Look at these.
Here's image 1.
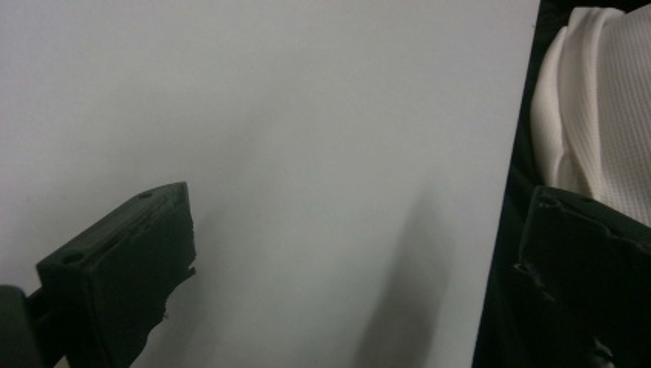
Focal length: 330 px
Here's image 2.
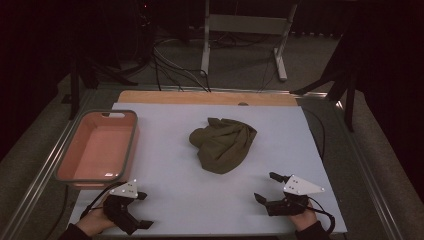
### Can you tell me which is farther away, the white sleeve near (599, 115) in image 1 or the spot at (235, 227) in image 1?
white sleeve near (599, 115) in image 1

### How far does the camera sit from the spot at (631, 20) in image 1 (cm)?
23.1

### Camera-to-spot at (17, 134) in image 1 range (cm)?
10.1

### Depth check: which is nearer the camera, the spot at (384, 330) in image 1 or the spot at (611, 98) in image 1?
spot at (384, 330) in image 1

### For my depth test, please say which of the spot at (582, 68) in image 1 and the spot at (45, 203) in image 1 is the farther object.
spot at (582, 68) in image 1

